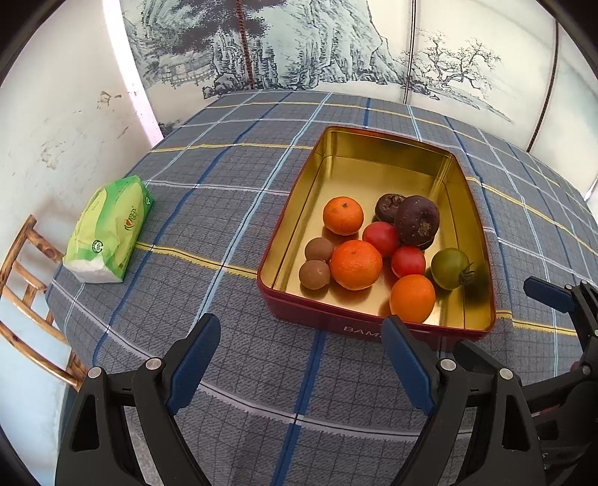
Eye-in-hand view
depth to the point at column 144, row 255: 226 millimetres
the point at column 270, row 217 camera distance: 243 millimetres
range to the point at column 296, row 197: 205 millimetres
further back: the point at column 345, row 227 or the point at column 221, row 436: the point at column 345, row 227
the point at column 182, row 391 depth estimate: 62 millimetres
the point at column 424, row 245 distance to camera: 181 millimetres
